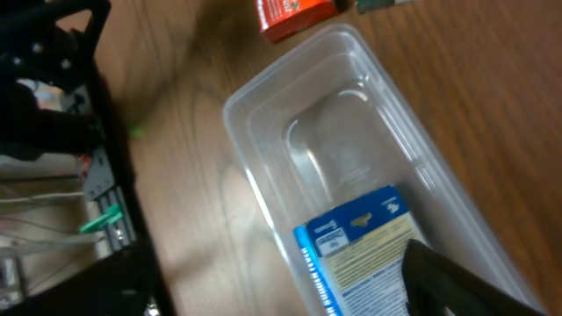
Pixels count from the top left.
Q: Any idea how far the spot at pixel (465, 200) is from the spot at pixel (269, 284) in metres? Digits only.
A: 0.225
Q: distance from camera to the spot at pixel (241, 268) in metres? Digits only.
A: 0.347
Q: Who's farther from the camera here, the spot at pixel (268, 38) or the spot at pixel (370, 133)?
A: spot at pixel (268, 38)
